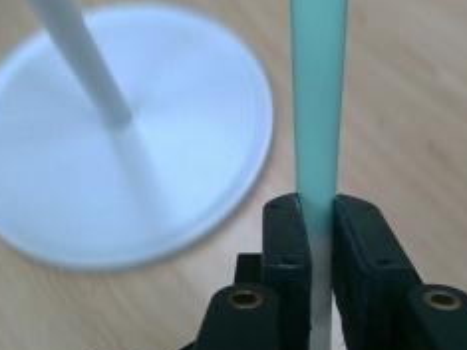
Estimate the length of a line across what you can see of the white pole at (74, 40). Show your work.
True size ≈ 1.8 cm
Endpoints: (60, 49), (89, 31)
Size in the image = √((89 - 60)² + (49 - 31)²) = 34 px
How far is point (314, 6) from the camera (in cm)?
7.7
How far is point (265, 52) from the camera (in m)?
0.329
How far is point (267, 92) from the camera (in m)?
0.300
